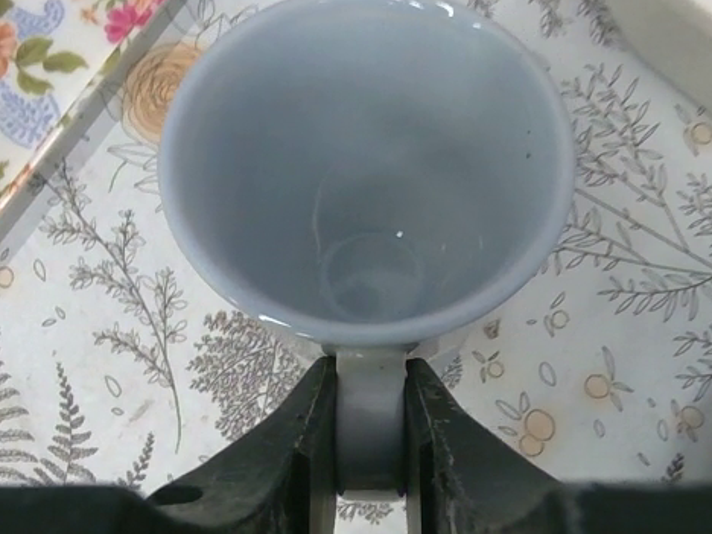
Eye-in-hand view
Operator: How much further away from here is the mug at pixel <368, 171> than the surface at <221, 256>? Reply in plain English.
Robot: The mug at pixel <368, 171> sits 39 millimeters further back.
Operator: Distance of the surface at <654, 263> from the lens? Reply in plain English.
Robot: Depth: 228 millimeters.
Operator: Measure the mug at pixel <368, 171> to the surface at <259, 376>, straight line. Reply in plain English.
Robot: About 96 millimeters.
